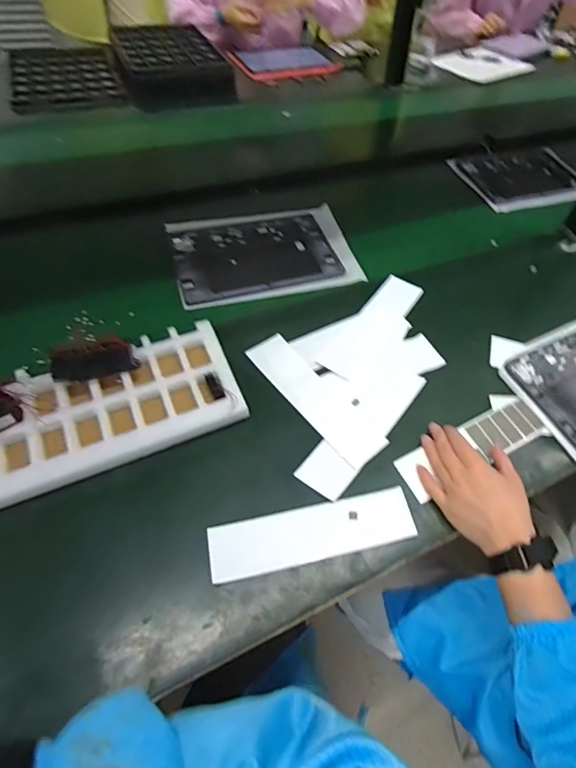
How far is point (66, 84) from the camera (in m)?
1.049
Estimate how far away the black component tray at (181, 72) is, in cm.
110.7
